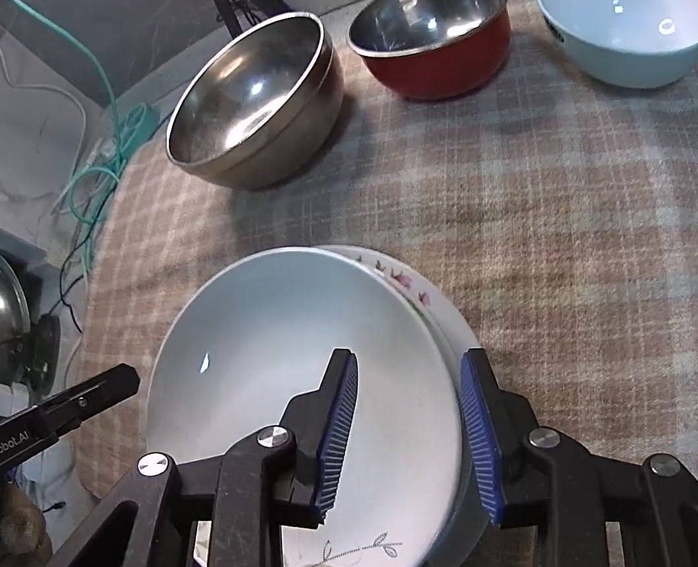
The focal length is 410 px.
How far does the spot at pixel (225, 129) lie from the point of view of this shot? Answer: 30.1 centimetres.
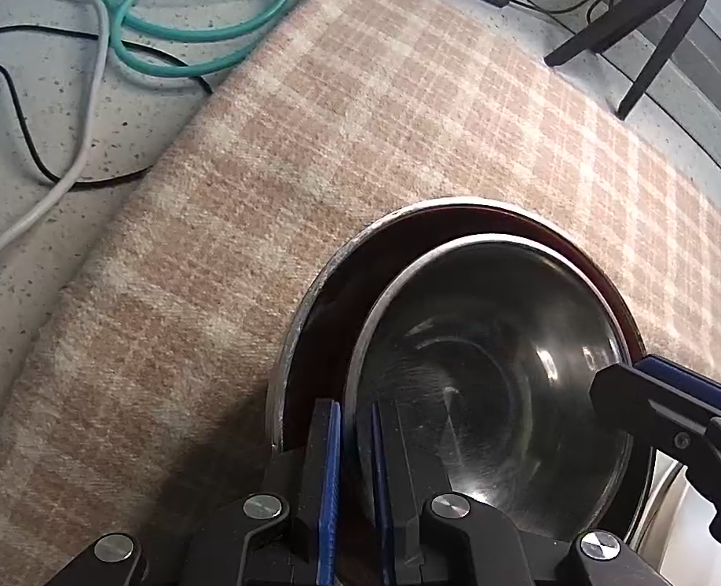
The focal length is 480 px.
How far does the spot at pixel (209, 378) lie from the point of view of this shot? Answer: 17.7 centimetres.
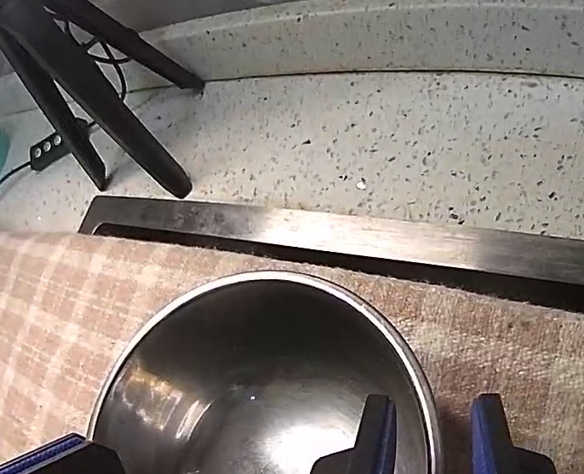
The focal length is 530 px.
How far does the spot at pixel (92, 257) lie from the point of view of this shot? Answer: 28.4 centimetres.
